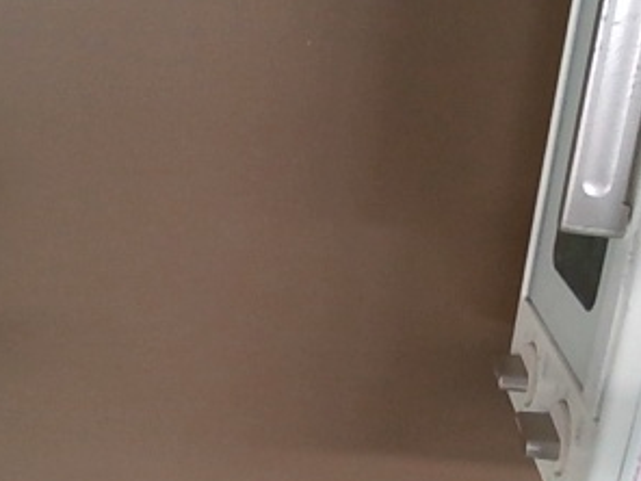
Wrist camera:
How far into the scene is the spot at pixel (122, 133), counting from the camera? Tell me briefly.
51.6 cm from the camera.
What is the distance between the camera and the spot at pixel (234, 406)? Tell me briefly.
Estimated at 56.6 cm.
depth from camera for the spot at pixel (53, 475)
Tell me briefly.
Looks like 58.1 cm.
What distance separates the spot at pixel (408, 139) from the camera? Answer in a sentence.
The camera is 51.7 cm from the spot at pixel (408, 139).
